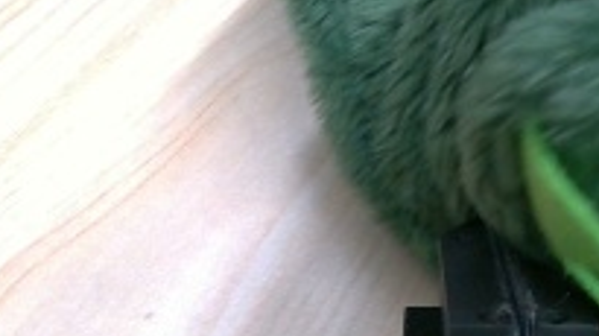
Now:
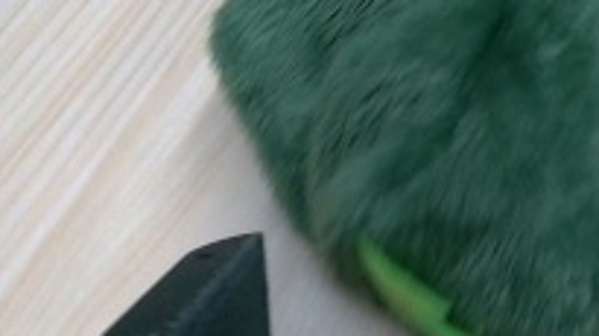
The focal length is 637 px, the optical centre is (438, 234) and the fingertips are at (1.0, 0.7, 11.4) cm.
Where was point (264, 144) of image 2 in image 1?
[321, 52]
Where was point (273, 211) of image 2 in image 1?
[314, 154]
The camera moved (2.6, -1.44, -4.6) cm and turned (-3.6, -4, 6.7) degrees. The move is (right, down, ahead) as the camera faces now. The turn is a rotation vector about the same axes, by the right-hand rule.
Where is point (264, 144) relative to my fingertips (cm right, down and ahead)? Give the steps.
In image 1: (321, 52)
Lens distortion: small
With the camera's turn undone = (321, 52) rotated by (3.6, 4, -6.7) degrees = (342, 23)
Parallax in y = 23 - 144 = -121 px
Pixels from centre = 23 - 234 = -211 px
Depth = (focal length * move down - pixels from centre * move ahead) / parallax = (637 * (-1.44) - (-211) * (-4.6)) / (-121) = (-917.28 - 970.6) / (-121) = -1887.88 / (-121) = 15.6 cm
Right of the camera = (x - centre x) * depth / focal length = (264 - 438) * 15.6 / 637 = -4.3 cm
Down from the camera = (y - centre y) * depth / focal length = (144 - 234) * 15.6 / 637 = -2.2 cm
From the fingertips = (right, down, depth) - fingertips = (-4.3, -2.2, 15.6) - (1.0, 0.7, 11.4) = (-5.3, -2.9, 4.2) cm
Between the fingers? no
